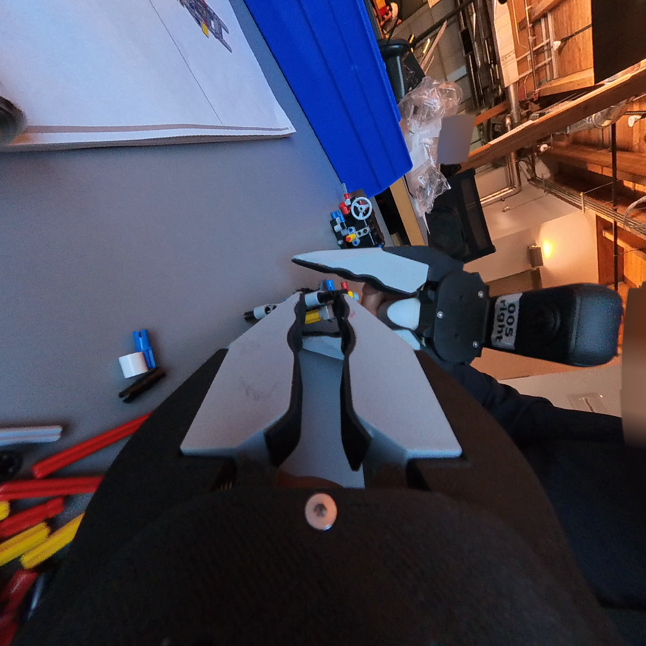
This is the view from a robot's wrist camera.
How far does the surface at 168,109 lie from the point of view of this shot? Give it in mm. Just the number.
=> 147
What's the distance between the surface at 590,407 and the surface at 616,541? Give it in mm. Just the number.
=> 4562
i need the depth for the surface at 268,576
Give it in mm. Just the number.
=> 42
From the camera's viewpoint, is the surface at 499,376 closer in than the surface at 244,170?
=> No
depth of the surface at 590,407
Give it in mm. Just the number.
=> 3430
